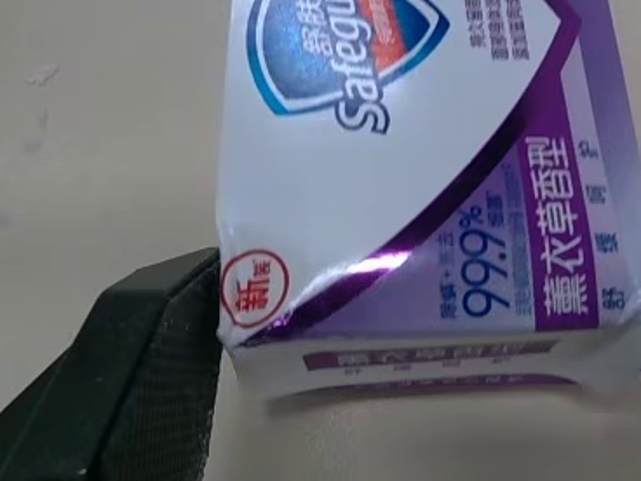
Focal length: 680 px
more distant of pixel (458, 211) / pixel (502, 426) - Pixel (502, 426).
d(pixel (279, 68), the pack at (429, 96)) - 2.1 centimeters.
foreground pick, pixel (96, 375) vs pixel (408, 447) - Pixel (96, 375).
